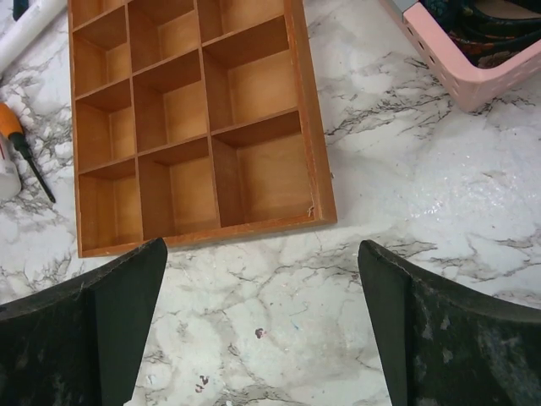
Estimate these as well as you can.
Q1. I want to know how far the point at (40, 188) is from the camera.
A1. The depth is 44.7 centimetres.

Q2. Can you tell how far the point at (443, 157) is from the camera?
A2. Its depth is about 25.7 centimetres.

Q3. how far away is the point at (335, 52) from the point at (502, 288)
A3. Looks like 23.4 centimetres.

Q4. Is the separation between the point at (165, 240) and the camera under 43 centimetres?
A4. Yes.

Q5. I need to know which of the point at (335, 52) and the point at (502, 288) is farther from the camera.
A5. The point at (335, 52) is the more distant one.

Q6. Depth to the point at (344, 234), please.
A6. About 28.2 centimetres from the camera.

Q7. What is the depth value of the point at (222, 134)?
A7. That's 28.4 centimetres.

